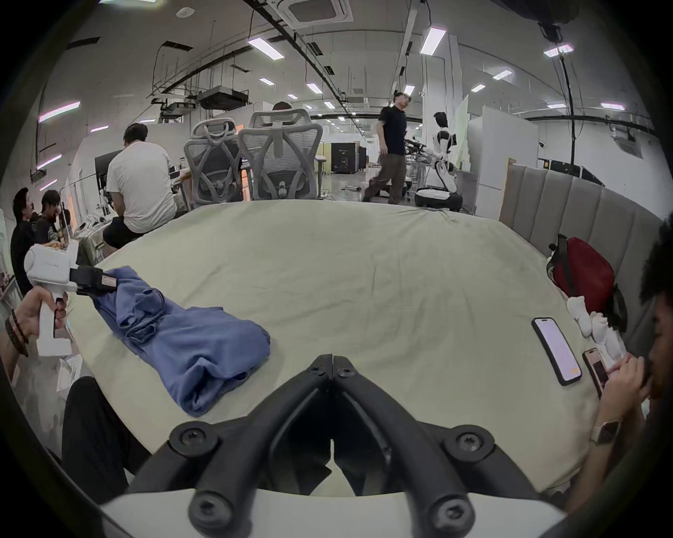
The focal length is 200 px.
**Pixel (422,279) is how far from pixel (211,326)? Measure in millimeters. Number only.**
397

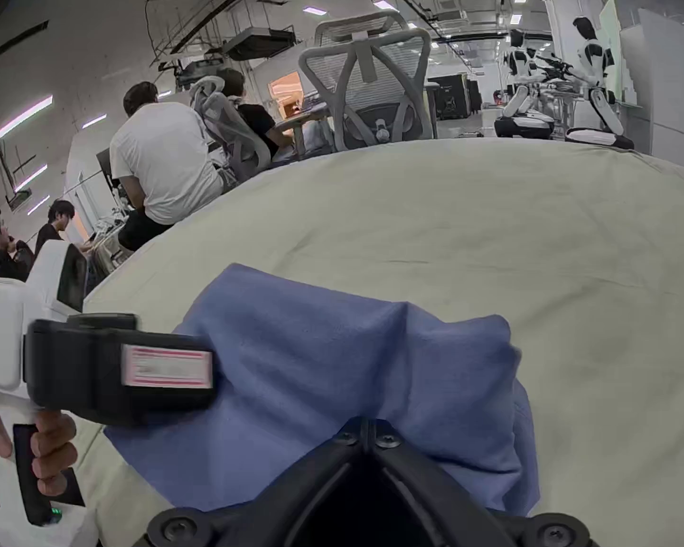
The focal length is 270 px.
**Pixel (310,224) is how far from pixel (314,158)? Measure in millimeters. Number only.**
837

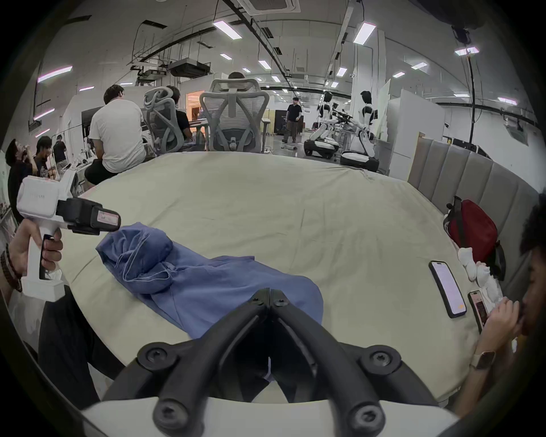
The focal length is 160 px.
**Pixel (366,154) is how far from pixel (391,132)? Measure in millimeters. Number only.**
740

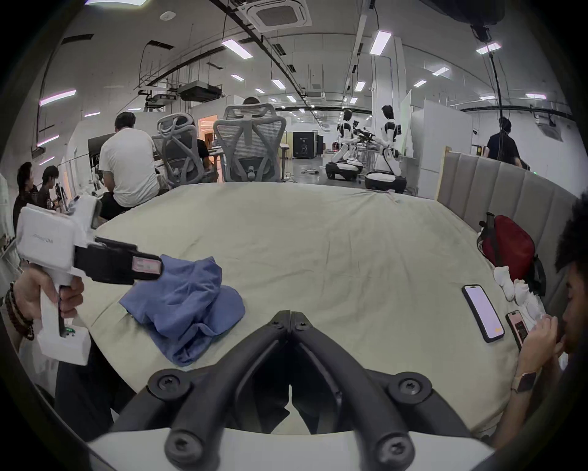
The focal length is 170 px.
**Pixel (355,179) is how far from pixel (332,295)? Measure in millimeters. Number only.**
3632

